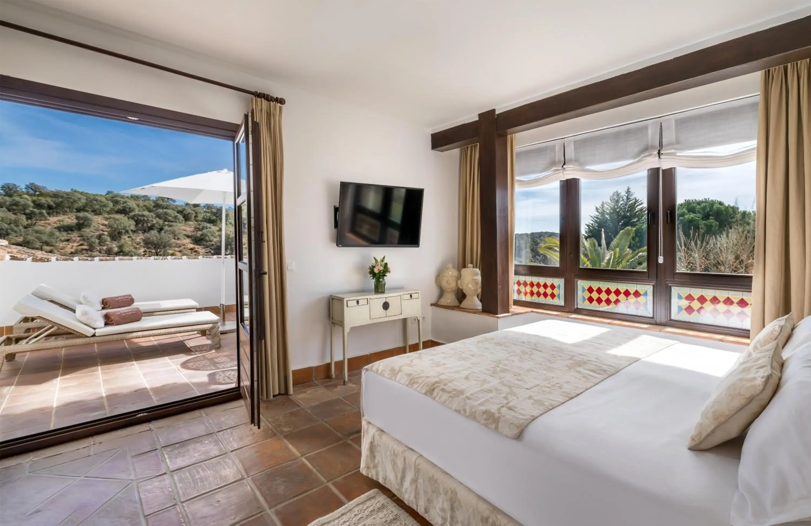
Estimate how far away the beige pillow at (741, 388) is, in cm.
114.9
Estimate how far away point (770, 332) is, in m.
1.802
